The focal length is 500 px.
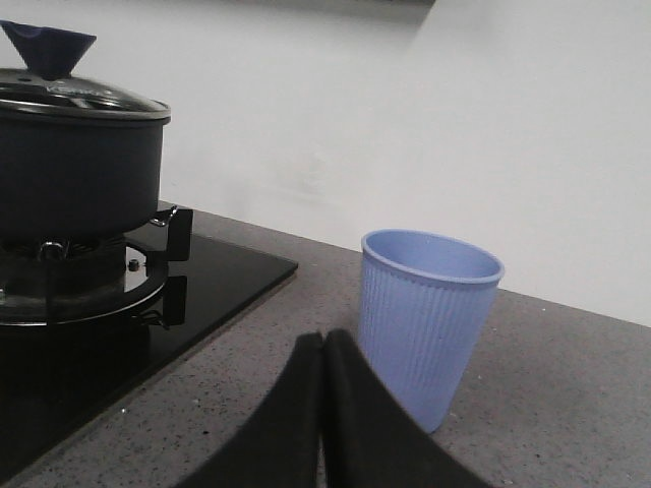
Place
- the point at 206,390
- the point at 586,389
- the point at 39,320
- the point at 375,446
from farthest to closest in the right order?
the point at 586,389, the point at 39,320, the point at 206,390, the point at 375,446

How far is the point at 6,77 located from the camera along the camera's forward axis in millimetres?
332

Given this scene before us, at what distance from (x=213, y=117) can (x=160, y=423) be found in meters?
0.443

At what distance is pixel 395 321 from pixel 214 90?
0.461 metres

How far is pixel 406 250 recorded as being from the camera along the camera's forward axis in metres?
0.330

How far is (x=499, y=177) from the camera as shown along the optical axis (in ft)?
1.793

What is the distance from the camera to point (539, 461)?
0.294 m

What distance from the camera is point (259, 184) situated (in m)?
0.639

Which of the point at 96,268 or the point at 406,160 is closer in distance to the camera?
the point at 96,268

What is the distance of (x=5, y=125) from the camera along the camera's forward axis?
0.299 m

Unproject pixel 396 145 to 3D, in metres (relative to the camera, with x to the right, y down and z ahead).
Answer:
(0.077, -0.101, 0.573)

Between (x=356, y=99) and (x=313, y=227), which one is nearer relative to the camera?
(x=356, y=99)

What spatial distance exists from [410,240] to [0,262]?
0.283 metres

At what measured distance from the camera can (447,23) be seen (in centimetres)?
53.3

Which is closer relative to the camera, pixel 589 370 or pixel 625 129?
pixel 589 370

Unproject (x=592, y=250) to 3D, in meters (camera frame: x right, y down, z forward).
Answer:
(0.280, 0.018, 0.534)

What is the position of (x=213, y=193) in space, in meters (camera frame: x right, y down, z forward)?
(-0.155, -0.053, 0.664)

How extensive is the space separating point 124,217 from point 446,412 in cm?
25.8

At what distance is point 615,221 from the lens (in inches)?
20.53

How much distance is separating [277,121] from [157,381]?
37.9 centimetres

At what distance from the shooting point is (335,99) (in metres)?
0.584

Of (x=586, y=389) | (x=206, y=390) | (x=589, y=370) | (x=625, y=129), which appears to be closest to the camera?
(x=206, y=390)

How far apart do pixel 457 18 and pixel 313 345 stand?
0.512 m
